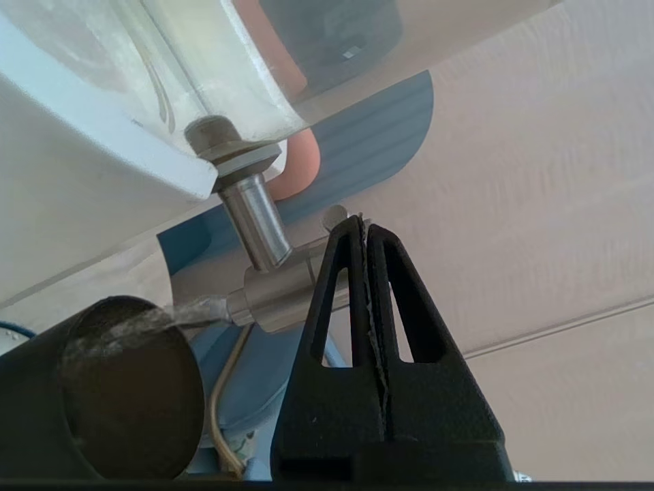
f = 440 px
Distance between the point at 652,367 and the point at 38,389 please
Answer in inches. 51.4
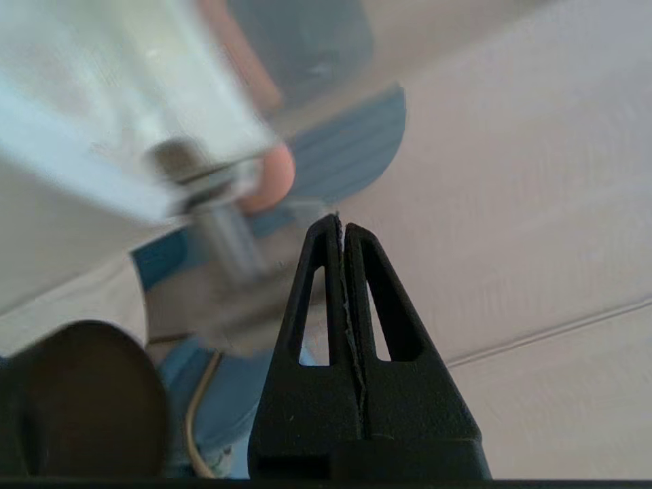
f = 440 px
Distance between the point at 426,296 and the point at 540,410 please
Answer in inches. 16.9
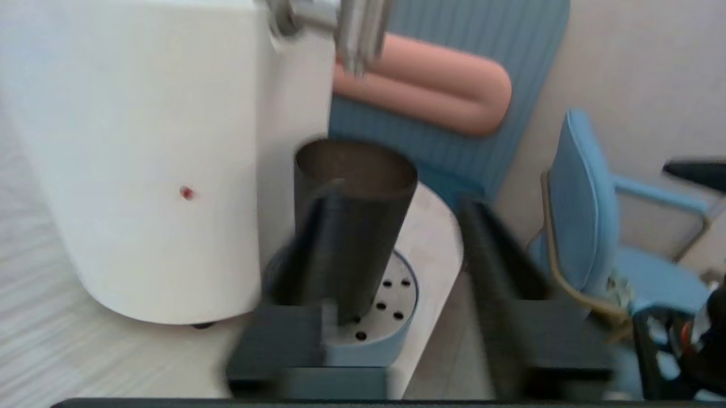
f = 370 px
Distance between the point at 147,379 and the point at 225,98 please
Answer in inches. 8.5
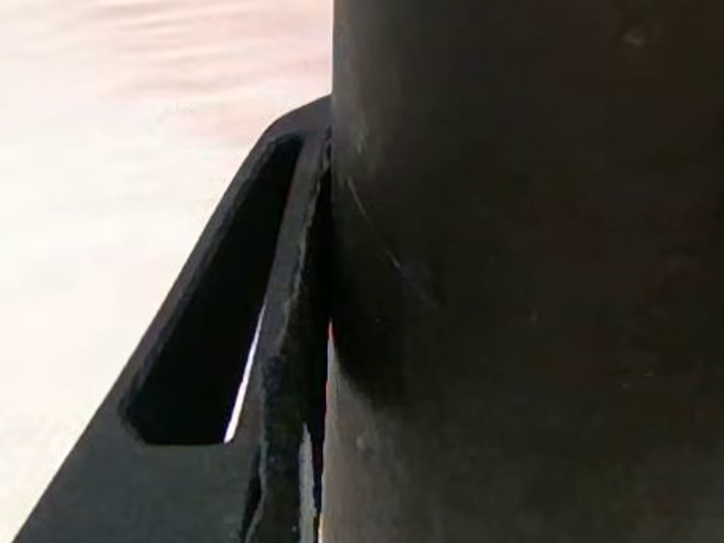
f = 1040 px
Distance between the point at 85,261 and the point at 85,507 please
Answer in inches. 10.9
